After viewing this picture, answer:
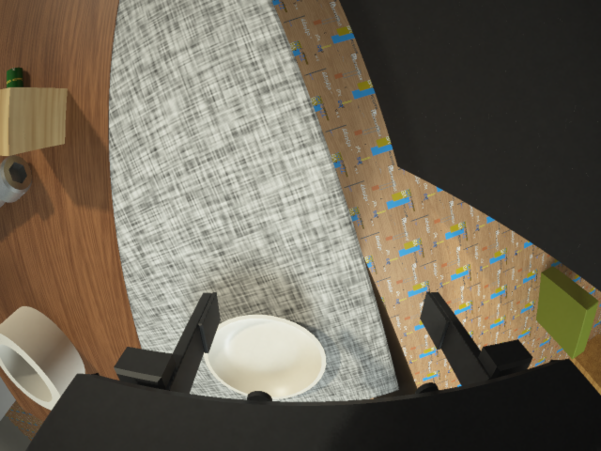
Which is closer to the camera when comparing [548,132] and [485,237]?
[548,132]

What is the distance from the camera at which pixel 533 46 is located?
20.3cm

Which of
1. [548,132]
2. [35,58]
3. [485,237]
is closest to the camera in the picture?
[35,58]

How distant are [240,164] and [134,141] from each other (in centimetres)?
6.9

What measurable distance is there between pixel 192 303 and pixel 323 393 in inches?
5.23

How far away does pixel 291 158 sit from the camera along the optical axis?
0.162m

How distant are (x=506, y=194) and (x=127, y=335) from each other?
504 mm

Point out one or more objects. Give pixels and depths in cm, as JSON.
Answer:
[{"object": "bowl", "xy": [266, 356], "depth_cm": 20.5}, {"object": "block", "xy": [31, 118], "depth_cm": 11.7}]

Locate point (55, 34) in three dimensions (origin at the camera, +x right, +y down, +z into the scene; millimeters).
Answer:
(-170, -133, 127)

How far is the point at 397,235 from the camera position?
1.057m

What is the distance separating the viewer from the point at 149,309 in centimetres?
19.7

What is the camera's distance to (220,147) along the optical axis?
15.9cm

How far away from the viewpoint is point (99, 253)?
181 millimetres

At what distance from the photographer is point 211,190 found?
0.168 m

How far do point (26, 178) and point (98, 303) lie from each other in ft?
0.375

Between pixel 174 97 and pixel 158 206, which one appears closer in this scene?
pixel 174 97

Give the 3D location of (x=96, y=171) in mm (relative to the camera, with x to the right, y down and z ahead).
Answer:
(-134, -35, 162)

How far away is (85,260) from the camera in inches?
7.24
